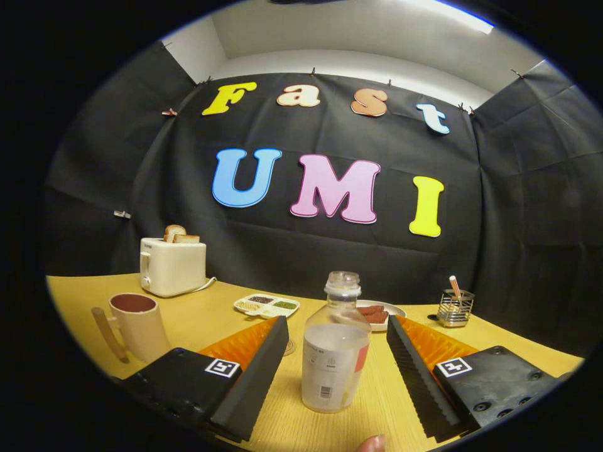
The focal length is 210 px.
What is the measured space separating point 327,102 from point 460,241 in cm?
102.5

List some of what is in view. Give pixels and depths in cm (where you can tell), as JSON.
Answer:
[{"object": "white toaster", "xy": [173, 266], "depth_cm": 46.7}, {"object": "round coaster", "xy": [290, 346]}, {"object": "wire holder", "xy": [455, 308]}, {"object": "table", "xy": [198, 320], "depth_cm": 35.4}, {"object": "divided tray", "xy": [266, 305], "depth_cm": 48.3}, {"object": "cup", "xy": [137, 326]}]

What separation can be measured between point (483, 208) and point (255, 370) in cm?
112.2

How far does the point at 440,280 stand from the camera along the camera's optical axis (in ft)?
2.319

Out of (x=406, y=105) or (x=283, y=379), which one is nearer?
(x=283, y=379)

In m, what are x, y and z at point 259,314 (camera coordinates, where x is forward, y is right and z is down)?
(0.427, -0.106, 0.227)

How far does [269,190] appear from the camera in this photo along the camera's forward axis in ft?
2.750

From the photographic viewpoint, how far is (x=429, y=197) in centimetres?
75.9

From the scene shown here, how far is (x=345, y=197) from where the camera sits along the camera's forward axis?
31.48 inches

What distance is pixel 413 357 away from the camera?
0.231ft

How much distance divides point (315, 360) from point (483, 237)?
39.45 inches

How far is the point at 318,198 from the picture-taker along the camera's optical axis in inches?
31.83

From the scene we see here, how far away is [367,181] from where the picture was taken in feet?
2.617

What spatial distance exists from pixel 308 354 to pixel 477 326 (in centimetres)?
46.4

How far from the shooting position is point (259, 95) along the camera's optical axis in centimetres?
94.3

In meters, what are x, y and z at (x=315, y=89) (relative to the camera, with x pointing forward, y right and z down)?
(0.915, 0.023, -0.881)

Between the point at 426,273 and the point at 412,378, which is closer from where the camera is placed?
the point at 412,378

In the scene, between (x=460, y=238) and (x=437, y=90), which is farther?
(x=437, y=90)
